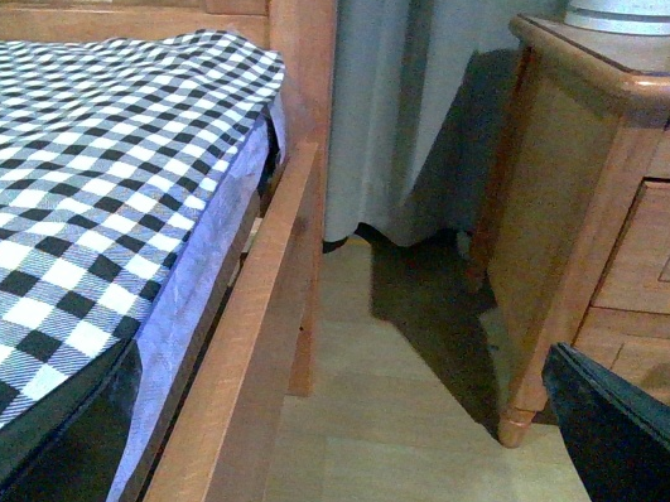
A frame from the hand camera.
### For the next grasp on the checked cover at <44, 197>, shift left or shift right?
Left

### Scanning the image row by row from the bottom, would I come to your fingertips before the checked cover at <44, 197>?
Yes

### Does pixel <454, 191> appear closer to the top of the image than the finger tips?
Yes

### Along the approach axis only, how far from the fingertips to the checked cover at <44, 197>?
11 centimeters

